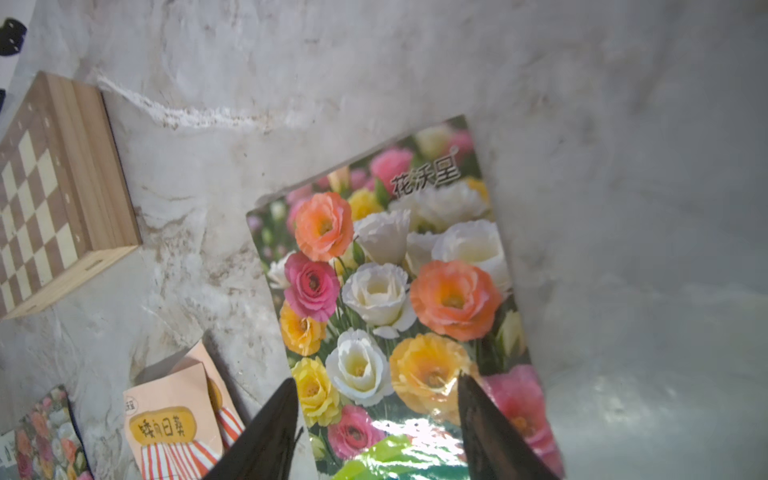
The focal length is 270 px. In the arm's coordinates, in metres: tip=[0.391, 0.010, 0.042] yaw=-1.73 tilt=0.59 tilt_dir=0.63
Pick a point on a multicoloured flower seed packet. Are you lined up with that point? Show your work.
Multicoloured flower seed packet: at (380, 244)
Where the gripper would land: (397, 369)
Error right in the image ~ -0.009 m
Error up in the image ~ 0.047 m
Image right, in the arm's axes = (cos(yaw), sin(yaw)) = (cos(-1.73), sin(-1.73)) = (-0.159, -0.987)
Image up, in the arm's axes = (-sin(yaw), cos(yaw)) = (0.987, -0.159)
Move = error right * image right + error up * image up = -0.009 * (-0.159, -0.987) + 0.047 * (0.987, -0.159) = (0.048, 0.001) m
Target = tip + move = (0.391, 0.010) + (0.048, 0.001) = (0.439, 0.011) m
Length of the move = sqrt(0.048**2 + 0.001**2) = 0.048 m
Lined up (within 0.02 m)? 0.048 >= 0.02, so no
